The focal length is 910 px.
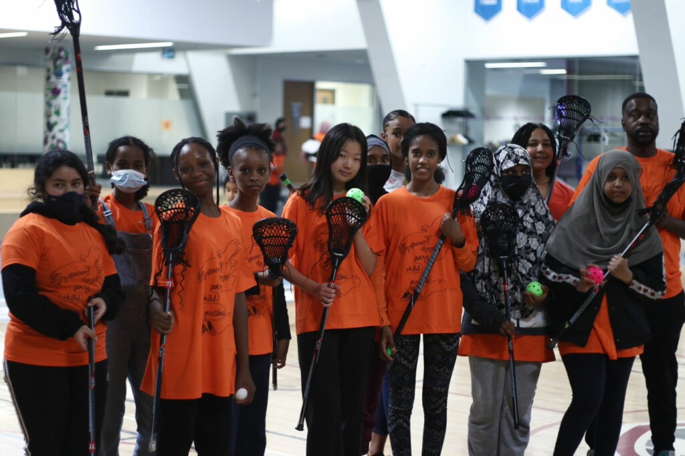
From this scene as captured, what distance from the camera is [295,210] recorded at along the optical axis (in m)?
3.65

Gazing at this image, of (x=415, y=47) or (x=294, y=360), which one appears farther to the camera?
(x=415, y=47)

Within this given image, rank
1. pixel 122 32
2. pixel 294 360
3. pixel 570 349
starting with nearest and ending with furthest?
pixel 570 349, pixel 294 360, pixel 122 32

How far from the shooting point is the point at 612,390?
374 cm

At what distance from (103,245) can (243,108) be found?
16531 mm

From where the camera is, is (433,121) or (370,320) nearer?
(370,320)

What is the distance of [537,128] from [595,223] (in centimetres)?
71

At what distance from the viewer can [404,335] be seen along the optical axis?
3.77 meters

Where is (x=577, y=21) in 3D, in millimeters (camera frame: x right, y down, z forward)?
(3574, -3147, 13898)

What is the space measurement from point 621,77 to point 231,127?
36.5 feet

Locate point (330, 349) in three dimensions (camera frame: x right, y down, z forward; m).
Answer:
(-0.05, 0.47, 3.54)

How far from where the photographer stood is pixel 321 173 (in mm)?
3711

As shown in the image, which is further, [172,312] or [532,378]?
[532,378]

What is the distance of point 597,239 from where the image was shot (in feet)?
12.3

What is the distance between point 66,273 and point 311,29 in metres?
14.5

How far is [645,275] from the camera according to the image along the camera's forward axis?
3801 mm

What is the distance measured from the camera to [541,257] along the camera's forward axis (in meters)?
3.84

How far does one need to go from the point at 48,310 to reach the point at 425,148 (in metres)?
1.66

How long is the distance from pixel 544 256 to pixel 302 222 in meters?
1.03

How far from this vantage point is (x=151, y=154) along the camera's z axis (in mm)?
3957

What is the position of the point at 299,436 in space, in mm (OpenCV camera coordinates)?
(-229, 1107, 4844)

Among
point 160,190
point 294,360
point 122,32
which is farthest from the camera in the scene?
point 160,190

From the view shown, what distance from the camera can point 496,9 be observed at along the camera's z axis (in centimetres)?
1466
